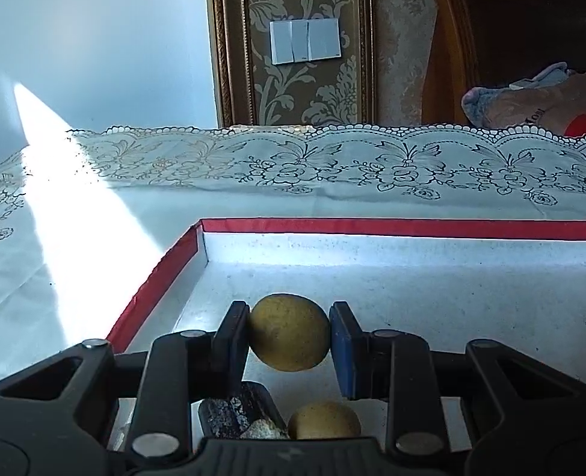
How far is the point at (264, 109) away from the point at (445, 280)? Give it in centimetres. A rough figure will do.

69

Looking at this photo, what's the depth of the point at (98, 81)? Give it in centimetres. A rough figure will do.

74

In this picture, how far from the camera is the point at (445, 280)? Give it in centimetres. A rough figure will do.

28

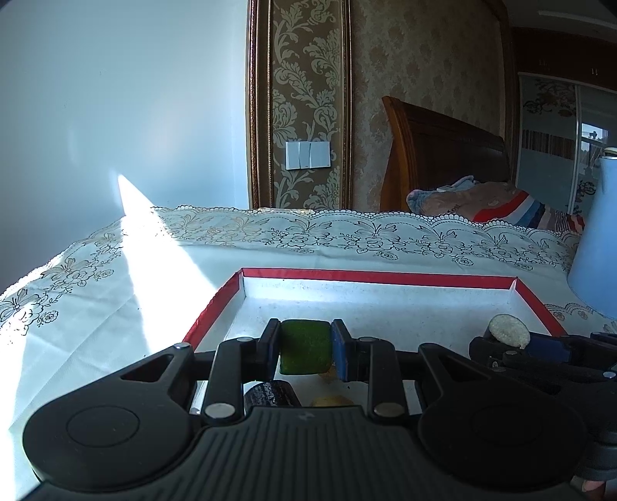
How far is the point at (391, 364) away from the point at (496, 204)? Give it in centimetres. A rough figure will do.

141

Looking at this photo, what's the depth of the point at (496, 204)? Give it in centimetres. A rough figure will do.

114

In this picture, how far from the camera is the point at (61, 195)? Give it in centimetres. A rough figure will do.

56

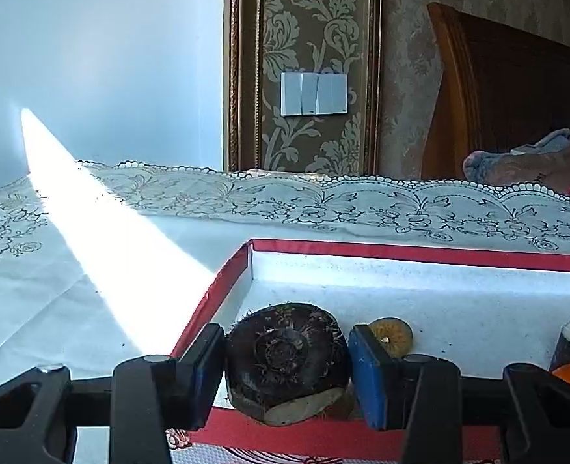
How far is the point at (261, 157) away from the point at (194, 382)? Give it in centimetres. A rough figure will do.

88

Looking at this photo, what's the depth of the point at (194, 382)? Give it in centimetres. A rough figure will do.

11

In this picture, how far from the camera is the point at (552, 412)? Give it in centimetres. A rough figure will do.

8

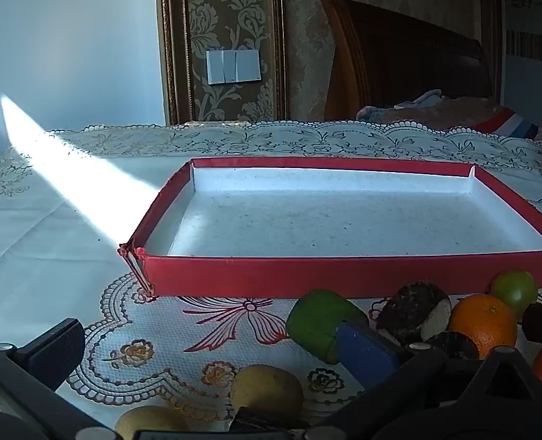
How far is the point at (99, 378) away from the point at (152, 234)? Give it in centimetres. A rough figure will do.

12

Looking at this photo, what's the depth of the point at (440, 193)? Give it in centimetres. A rough figure will do.

39

In this picture, how far from the camera is the point at (152, 234)? Give it in centimetres. A rough figure will do.

26

